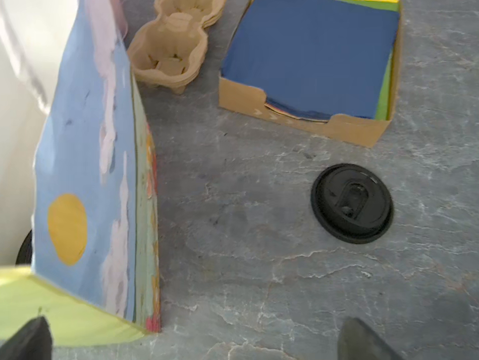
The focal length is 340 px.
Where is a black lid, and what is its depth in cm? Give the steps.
Pixel: (351, 195)
Edge pixels: (326, 229), (378, 177)
Size in the image = sqrt((378 - 326)^2 + (229 - 177)^2) = 74 px
True size: about 8.4 cm
Depth = focal length * true size / size in the image = 340 * 8.4 / 74 = 38.6 cm
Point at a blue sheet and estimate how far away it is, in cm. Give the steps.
Pixel: (310, 48)
Edge pixels: (233, 38), (384, 72)
Size in the image = sqrt((384 - 233)^2 + (72 - 38)^2) = 155 px
True size: about 19.8 cm
Depth = focal length * true size / size in the image = 340 * 19.8 / 155 = 43.4 cm
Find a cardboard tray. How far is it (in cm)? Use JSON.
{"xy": [243, 98], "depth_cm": 44.3}
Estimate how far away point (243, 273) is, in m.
0.370
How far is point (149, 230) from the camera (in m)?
0.349
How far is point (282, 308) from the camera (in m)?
0.350
